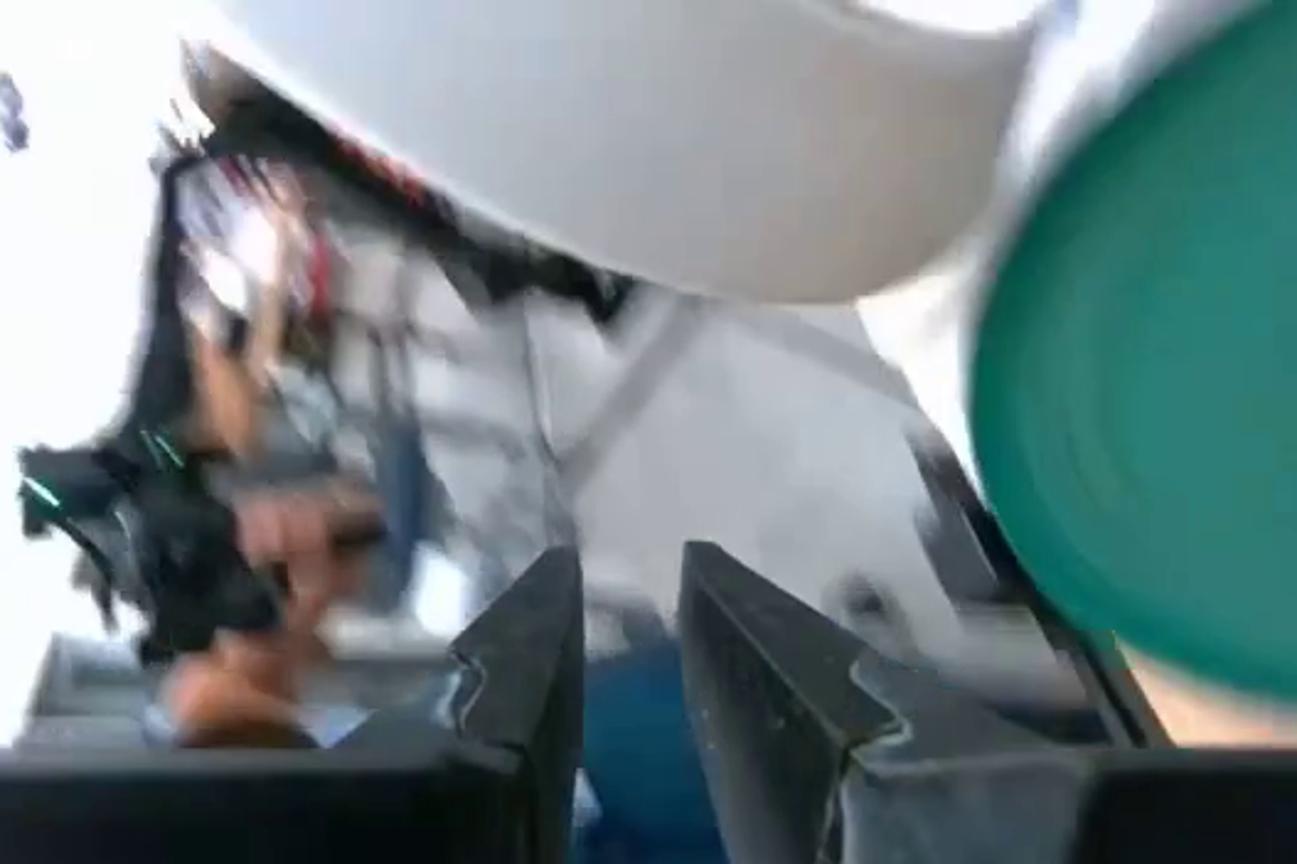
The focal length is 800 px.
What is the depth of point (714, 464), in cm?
183.1
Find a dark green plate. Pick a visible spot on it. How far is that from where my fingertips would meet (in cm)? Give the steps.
Where the fingertips would meet: pixel (638, 574), depth ≈ 10.9 cm
Dark green plate: pixel (1162, 395), depth ≈ 30.8 cm
Ahead = object depth - fingertip depth = 30.8 - 10.9 = 19.9 cm
Right of the fingertips ≈ 22.4 cm
Down from the fingertips ≈ -3.5 cm
Total distance = √(ahead² + right² + down²) = √(19.9² + 22.4² + (-3.5)²) = 30.2 cm
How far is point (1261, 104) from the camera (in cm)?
28.8
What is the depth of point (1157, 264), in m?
0.313
